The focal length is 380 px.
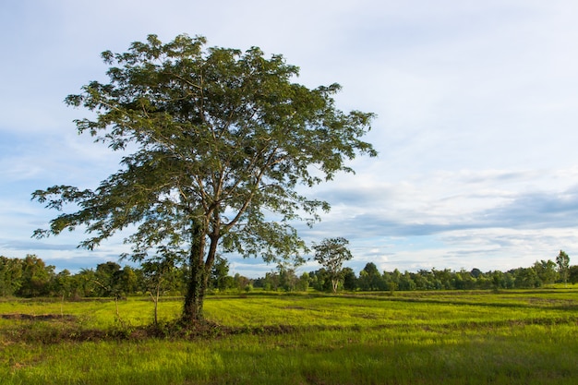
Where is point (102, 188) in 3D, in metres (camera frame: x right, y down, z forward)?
(-7.43, -0.15, 15.03)

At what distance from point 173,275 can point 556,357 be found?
41.1 ft

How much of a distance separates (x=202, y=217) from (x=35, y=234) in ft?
19.6

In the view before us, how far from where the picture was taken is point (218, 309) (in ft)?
113

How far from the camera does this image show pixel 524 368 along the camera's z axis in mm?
8695

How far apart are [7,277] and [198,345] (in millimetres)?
74127

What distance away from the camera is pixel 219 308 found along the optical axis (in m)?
35.6

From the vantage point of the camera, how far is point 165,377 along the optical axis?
27.5 ft

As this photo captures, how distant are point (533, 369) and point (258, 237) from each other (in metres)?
11.1

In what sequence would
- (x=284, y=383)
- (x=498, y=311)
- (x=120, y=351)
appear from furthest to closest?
(x=498, y=311)
(x=120, y=351)
(x=284, y=383)

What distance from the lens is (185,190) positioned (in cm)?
1703

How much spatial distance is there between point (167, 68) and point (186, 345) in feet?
33.9

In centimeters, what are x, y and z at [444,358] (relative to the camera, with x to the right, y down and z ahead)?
(390, 416, 948)

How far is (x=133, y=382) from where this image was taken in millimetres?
8086

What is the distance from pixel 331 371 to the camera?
8711mm

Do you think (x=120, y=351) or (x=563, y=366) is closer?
(x=563, y=366)

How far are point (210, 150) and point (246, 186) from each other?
2827 millimetres

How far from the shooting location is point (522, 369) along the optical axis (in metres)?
8.65

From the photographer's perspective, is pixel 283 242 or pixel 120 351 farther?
pixel 283 242

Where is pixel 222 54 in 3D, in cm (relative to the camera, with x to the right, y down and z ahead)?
(-261, -540, 1473)

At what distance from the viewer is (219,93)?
15.8 metres

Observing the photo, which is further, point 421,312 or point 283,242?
point 421,312

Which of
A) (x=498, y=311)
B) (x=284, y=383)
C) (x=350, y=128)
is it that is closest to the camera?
(x=284, y=383)
